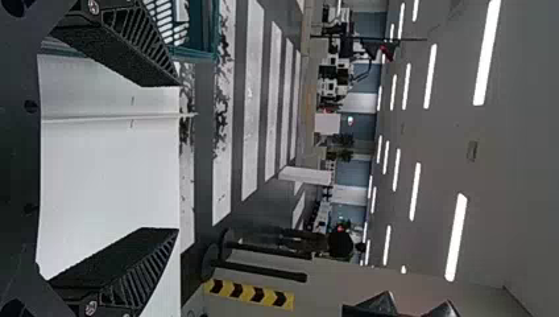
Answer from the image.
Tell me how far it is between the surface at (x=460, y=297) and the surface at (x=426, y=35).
5.71 metres
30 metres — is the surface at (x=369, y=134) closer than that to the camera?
yes
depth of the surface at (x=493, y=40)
3.31 metres
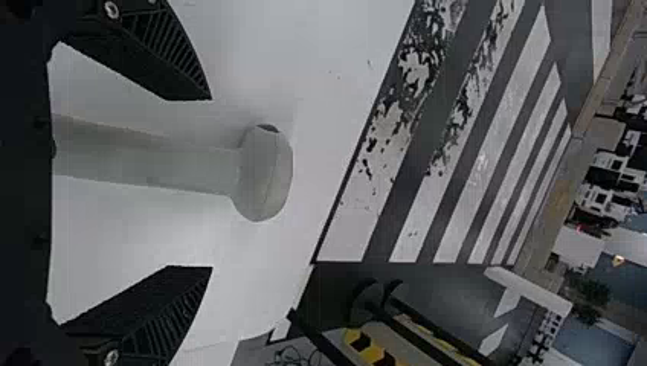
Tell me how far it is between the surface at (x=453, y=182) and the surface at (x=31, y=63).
2.63 metres
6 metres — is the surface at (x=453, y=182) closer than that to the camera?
yes
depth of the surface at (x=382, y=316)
1.99 metres
